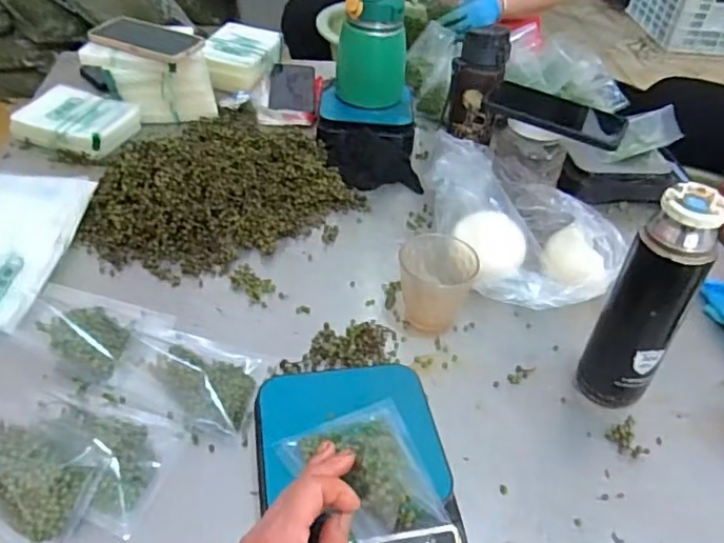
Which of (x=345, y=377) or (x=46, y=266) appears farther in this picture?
(x=46, y=266)

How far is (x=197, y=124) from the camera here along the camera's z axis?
93.7 centimetres

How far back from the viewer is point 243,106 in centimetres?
101.9

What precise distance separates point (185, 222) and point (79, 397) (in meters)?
0.248

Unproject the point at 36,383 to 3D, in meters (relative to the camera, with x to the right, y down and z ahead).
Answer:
(-0.301, 0.104, 0.579)

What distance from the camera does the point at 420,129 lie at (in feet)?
3.335

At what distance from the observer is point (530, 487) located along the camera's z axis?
0.546 meters

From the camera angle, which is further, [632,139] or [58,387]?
[632,139]

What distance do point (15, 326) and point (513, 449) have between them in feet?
1.638

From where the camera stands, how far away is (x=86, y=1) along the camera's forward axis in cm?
187.8

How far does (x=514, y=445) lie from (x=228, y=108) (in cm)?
70.9

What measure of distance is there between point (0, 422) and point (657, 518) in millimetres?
569

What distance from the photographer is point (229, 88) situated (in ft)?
3.504

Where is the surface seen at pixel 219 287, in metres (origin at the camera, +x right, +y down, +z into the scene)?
(-0.163, 0.019, 0.713)

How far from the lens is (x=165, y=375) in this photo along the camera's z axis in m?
0.599

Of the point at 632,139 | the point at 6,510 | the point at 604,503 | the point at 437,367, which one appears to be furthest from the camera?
the point at 632,139

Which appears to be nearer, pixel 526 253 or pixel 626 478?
pixel 626 478

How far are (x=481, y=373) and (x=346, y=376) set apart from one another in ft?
0.533

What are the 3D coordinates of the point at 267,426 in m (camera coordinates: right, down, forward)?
(-0.078, 0.129, 0.516)

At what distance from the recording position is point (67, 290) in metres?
0.666

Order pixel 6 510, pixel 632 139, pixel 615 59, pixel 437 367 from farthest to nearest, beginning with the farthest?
pixel 615 59
pixel 632 139
pixel 437 367
pixel 6 510

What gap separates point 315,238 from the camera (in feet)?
2.597

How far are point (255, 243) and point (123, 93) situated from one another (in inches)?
14.67
